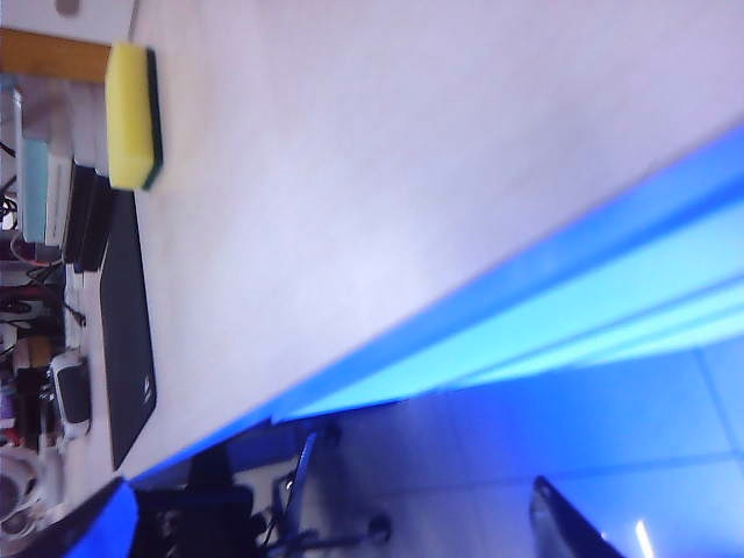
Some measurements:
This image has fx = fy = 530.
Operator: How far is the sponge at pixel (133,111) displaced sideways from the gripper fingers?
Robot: 20.0 cm to the left or so.
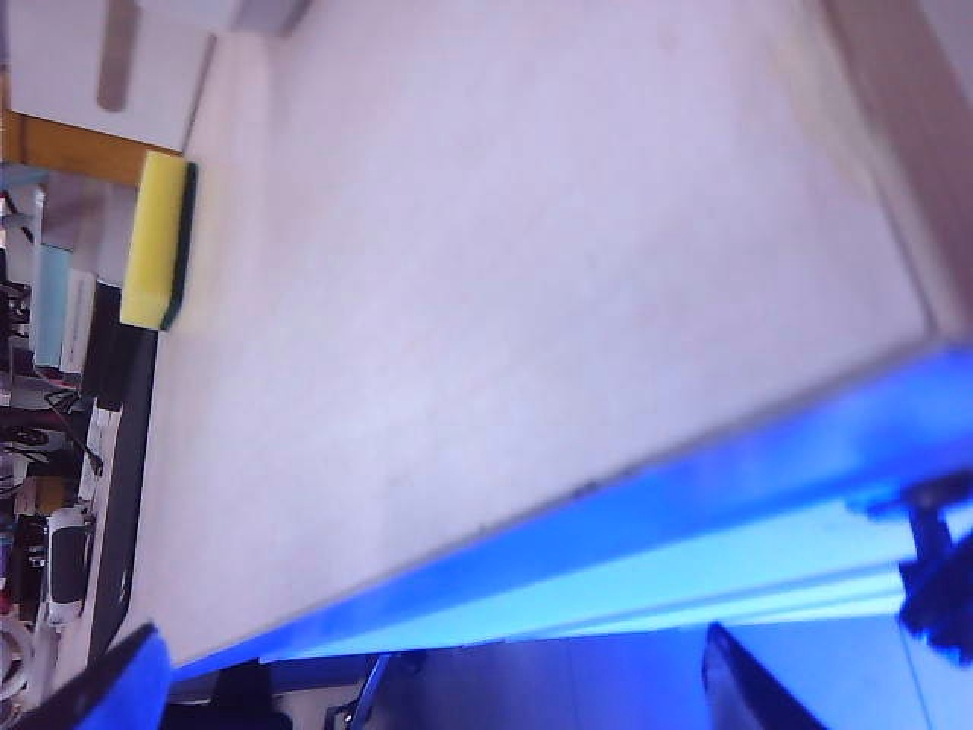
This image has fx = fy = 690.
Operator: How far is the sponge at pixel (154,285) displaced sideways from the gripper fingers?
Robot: 21.8 cm to the left or so.
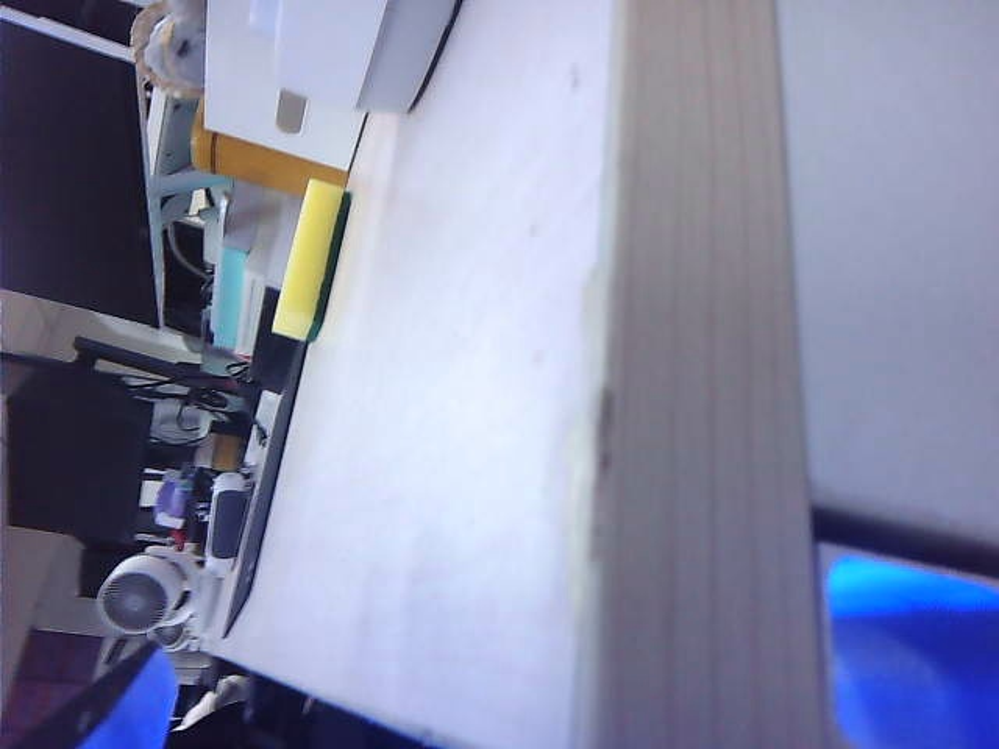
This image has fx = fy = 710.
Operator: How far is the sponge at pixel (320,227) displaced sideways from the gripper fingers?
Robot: 13.3 cm to the left or so.
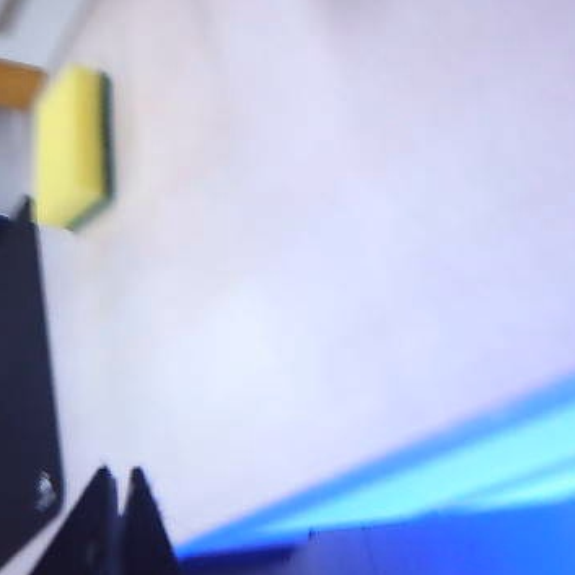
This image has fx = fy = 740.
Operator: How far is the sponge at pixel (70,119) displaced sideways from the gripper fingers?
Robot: 8.1 cm to the left or so.
